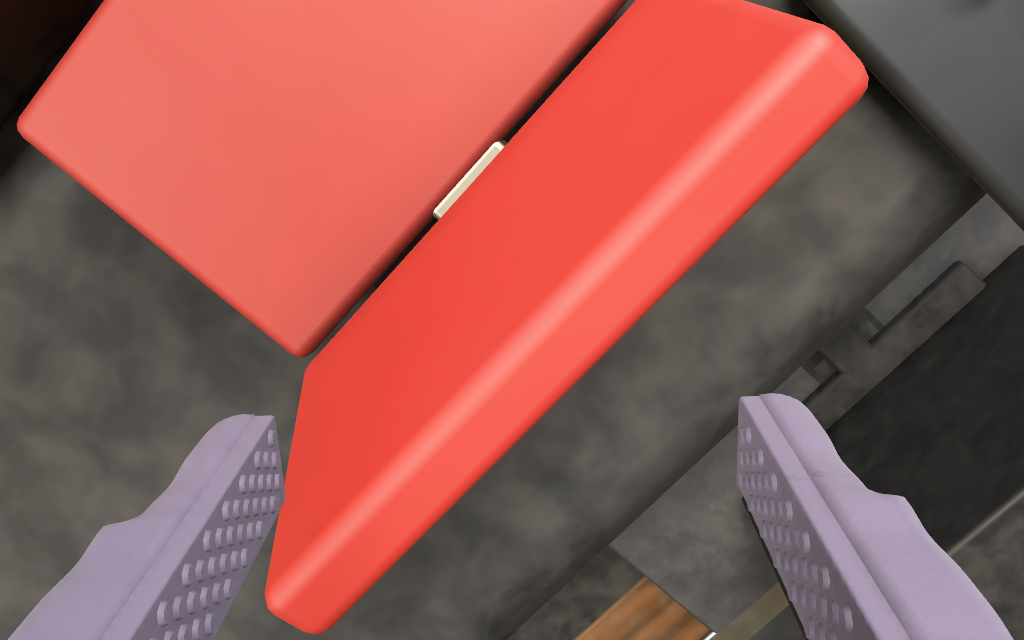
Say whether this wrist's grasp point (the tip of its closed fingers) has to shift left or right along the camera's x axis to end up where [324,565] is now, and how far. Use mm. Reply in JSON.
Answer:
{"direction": "left", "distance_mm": 62}

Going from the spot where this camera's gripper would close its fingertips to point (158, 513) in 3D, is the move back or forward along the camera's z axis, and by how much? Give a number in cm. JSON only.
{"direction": "back", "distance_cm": 3.6}

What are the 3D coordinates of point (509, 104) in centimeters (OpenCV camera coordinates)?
(-0.1, -10.1, 43.9)

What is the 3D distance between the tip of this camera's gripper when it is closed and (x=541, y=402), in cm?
12.9

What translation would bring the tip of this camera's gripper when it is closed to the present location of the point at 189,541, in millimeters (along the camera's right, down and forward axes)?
(-42, 7, -42)

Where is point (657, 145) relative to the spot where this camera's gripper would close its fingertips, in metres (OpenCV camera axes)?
(0.046, -0.077, 0.126)

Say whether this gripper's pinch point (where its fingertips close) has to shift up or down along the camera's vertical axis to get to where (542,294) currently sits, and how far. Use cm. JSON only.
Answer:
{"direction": "up", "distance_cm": 3.1}

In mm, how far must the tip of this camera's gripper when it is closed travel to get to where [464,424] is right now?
130

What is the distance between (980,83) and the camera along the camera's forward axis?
0.501 m

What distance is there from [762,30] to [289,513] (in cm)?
23.6

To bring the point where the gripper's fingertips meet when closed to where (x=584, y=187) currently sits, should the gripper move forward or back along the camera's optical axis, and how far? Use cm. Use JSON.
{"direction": "forward", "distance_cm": 15.4}

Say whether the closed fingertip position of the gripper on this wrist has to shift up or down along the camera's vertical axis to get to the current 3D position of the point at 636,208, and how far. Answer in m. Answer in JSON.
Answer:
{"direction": "up", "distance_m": 0.056}

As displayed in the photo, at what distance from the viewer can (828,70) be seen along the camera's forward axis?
26.1 centimetres

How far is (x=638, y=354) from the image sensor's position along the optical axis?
1.913 feet

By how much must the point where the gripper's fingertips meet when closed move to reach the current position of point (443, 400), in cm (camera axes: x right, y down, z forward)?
(-2.1, 0.3, 13.4)

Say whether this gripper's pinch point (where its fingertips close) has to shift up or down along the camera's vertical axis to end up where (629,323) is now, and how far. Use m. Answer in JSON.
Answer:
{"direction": "up", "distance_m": 0.022}

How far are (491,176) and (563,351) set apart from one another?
0.154m

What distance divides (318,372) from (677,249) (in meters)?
0.223

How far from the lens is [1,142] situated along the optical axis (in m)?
0.548

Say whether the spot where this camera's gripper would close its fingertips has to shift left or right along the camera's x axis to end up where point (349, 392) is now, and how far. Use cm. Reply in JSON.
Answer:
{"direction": "left", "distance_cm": 6.6}
